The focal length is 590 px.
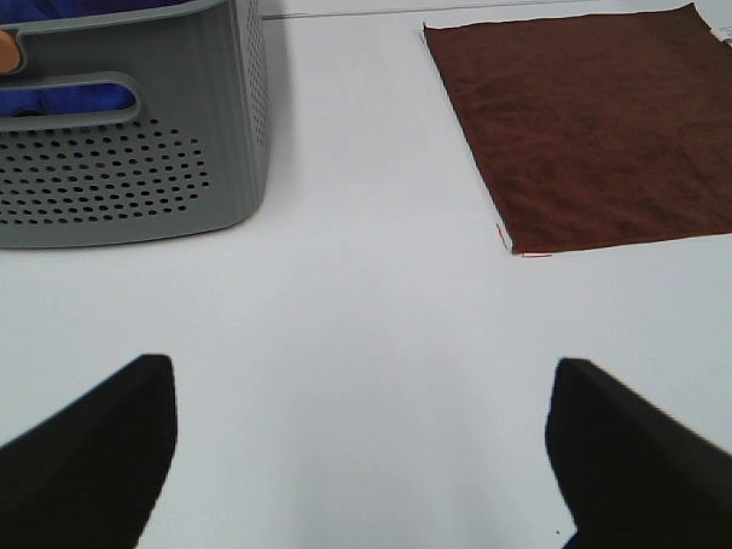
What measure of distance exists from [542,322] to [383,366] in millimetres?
120

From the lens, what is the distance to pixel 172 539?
0.339 metres

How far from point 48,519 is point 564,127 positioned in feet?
1.841

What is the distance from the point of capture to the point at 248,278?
1.472ft

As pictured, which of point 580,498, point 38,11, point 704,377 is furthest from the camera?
point 38,11

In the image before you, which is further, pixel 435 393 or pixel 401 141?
pixel 401 141

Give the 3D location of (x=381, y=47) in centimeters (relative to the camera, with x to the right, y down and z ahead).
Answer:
(1.6, -24.8, 64.0)

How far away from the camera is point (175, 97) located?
14.16 inches

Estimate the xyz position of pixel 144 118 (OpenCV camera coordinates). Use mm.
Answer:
(-137, -97, 367)

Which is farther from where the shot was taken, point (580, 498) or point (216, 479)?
point (216, 479)

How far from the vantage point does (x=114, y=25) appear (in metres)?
0.311

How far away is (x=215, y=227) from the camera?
466 mm

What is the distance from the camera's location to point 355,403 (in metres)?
0.389

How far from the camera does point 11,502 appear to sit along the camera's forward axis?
69 millimetres

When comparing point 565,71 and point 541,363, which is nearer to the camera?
point 541,363

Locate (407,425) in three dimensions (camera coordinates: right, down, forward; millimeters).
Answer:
(26, 95, 381)

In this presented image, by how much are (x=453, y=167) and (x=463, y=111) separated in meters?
0.080

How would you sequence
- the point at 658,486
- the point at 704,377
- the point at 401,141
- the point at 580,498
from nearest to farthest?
1. the point at 658,486
2. the point at 580,498
3. the point at 704,377
4. the point at 401,141

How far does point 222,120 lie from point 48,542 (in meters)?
0.344

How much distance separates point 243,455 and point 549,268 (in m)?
0.259

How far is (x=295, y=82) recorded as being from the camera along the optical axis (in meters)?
0.599

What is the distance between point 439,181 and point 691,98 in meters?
0.287

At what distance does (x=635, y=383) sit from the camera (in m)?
0.402
